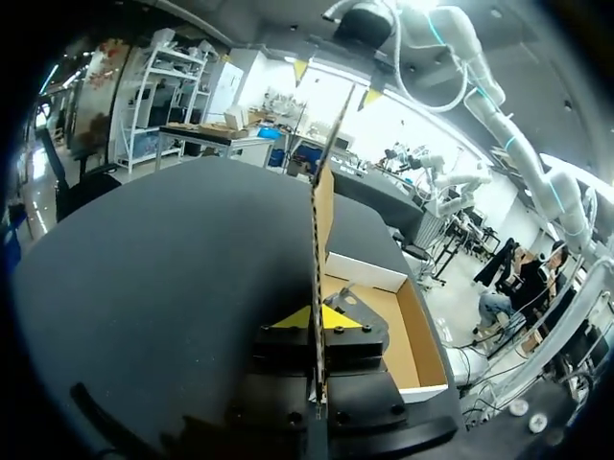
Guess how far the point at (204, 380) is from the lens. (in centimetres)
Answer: Estimated at 12.2 cm.
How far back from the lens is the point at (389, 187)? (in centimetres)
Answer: That's 144.3 cm.
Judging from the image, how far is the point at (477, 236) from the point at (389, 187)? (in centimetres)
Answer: Best guess: 120.2 cm.
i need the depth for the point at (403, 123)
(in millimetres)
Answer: I'd say 3161 mm.
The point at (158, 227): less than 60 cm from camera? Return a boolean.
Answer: True
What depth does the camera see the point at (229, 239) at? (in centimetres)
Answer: 30.4 cm from the camera.
